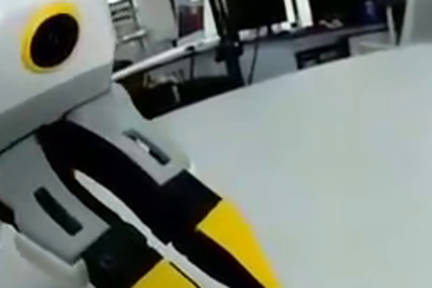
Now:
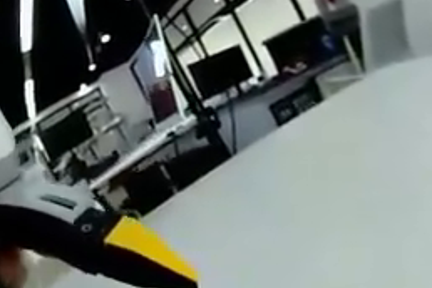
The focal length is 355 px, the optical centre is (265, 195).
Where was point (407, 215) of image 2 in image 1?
[412, 177]
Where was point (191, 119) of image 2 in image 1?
[214, 39]
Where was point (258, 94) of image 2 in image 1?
[288, 39]
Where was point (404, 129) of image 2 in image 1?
[427, 101]
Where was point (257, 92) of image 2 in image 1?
[286, 37]
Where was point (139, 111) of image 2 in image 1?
[165, 29]
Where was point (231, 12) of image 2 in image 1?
out of view
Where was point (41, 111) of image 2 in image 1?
hidden
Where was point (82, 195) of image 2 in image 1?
moved
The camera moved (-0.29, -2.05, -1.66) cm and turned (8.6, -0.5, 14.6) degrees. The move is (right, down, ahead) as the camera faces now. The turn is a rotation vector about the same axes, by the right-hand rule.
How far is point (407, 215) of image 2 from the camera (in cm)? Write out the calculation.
Match in image 1: (412, 177)
Lens distortion: too large to triangulate
Depth by eye ≈ 27.6 cm
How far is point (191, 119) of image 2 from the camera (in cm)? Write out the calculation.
Match in image 1: (214, 39)
Lens distortion: too large to triangulate
Depth by eye ≈ 71.7 cm
